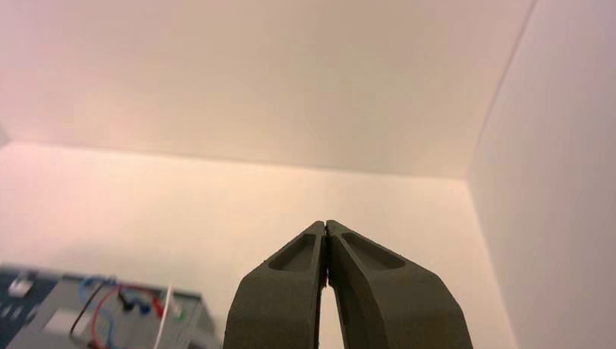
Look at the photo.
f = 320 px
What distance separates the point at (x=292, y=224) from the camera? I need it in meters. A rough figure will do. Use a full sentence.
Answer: The camera is separated from the point at (x=292, y=224) by 0.61 metres.
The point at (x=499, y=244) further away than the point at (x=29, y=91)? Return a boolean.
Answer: false
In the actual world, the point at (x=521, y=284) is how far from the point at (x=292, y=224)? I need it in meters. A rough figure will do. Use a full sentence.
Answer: The segment joining the point at (x=521, y=284) and the point at (x=292, y=224) has a length of 0.38 metres.
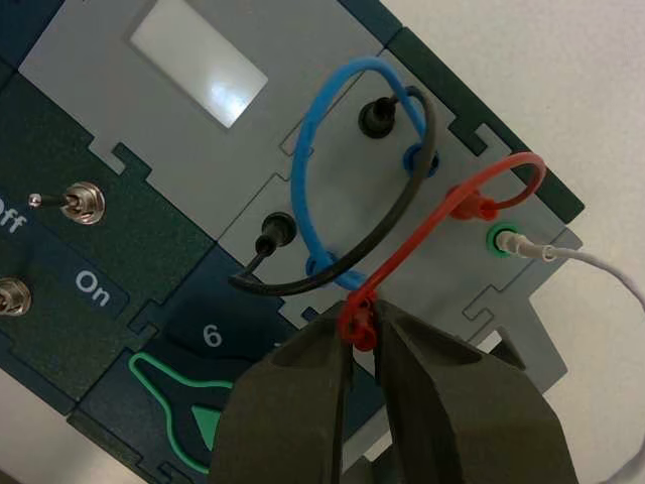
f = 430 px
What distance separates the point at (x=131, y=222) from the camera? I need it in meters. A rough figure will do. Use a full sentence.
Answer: The camera is separated from the point at (x=131, y=222) by 0.18 metres.
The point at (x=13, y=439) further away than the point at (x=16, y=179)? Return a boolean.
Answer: true
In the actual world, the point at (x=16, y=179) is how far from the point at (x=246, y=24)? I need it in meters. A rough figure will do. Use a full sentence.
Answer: The segment joining the point at (x=16, y=179) and the point at (x=246, y=24) has a length of 0.11 metres.
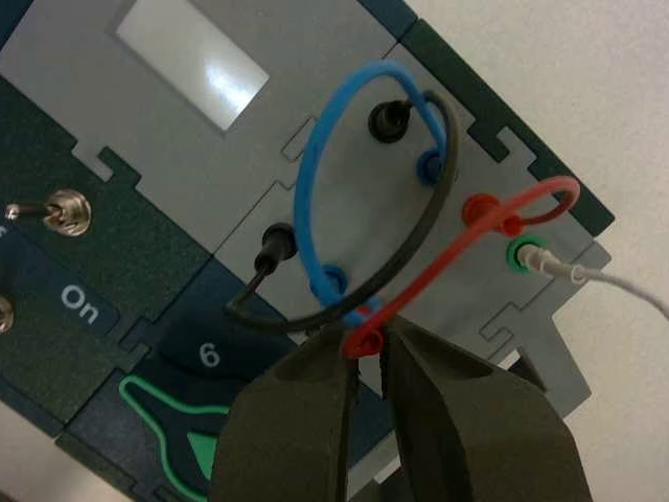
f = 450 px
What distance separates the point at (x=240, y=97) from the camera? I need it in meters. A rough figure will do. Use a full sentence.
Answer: The camera is separated from the point at (x=240, y=97) by 0.16 metres.
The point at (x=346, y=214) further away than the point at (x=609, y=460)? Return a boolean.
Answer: false
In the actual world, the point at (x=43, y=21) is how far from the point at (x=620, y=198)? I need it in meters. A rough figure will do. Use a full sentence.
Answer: The segment joining the point at (x=43, y=21) and the point at (x=620, y=198) has a length of 0.28 metres.
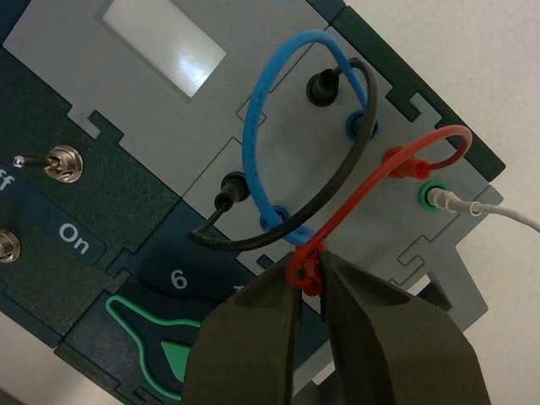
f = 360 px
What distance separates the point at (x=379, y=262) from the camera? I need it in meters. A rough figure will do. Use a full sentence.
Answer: The camera is separated from the point at (x=379, y=262) by 0.17 metres.
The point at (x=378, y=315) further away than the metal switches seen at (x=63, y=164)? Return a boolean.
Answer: false
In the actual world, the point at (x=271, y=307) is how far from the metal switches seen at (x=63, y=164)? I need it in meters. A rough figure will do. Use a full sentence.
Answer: The segment joining the point at (x=271, y=307) and the metal switches seen at (x=63, y=164) has a length of 0.13 metres.
